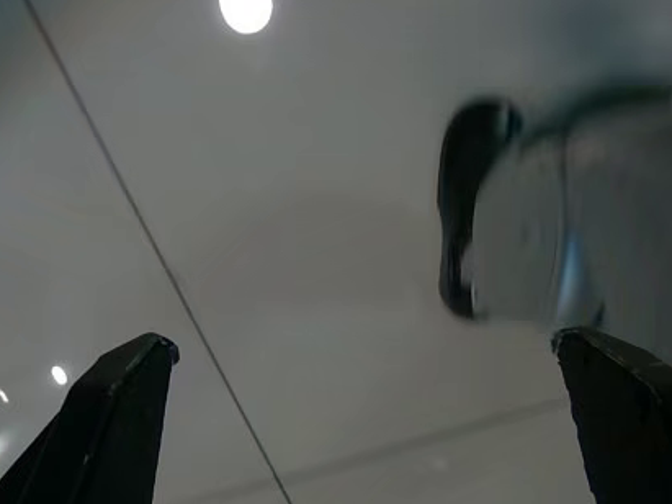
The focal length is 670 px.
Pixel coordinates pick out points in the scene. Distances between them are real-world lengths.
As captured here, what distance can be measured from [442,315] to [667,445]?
534mm

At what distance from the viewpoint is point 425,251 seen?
1.946 feet

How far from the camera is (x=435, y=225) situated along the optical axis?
0.582m

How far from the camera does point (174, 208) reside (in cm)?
60.7

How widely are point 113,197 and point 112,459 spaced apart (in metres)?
0.563

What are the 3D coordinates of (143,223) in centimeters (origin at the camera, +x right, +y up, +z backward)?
(-18.0, 2.6, -61.2)

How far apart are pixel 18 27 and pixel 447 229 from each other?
41.0 cm

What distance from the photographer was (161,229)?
61.2 cm

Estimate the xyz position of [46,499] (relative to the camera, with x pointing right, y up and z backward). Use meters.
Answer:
(-0.031, -0.027, -0.069)

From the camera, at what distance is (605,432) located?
9.7 cm

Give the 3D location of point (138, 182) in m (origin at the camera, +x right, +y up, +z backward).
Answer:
(-0.181, 0.063, -0.603)

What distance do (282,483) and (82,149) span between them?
15.38 inches

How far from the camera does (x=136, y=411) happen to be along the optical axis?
0.090 m

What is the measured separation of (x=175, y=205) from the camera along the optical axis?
1.990 feet

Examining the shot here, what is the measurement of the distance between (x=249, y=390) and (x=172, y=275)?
138 millimetres

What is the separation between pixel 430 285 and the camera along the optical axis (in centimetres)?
60.3

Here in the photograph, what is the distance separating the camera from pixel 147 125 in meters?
0.585

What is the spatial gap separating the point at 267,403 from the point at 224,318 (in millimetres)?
100
